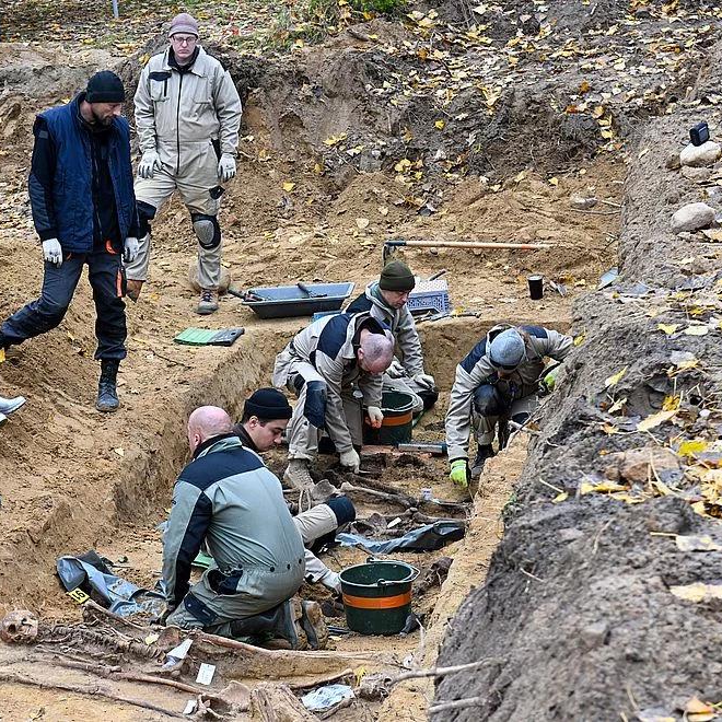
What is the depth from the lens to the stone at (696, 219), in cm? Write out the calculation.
Edge pixels: (671, 219), (716, 215)
Real span across the line of sight ≈ 29.1 cm
Apparent span = √((716 - 671)² + (219 - 215)²) = 45 px
Focal length ≈ 1270 px
Distance = focal length × real span / apparent span = 1270 × 29.1 / 45 = 821.3 cm
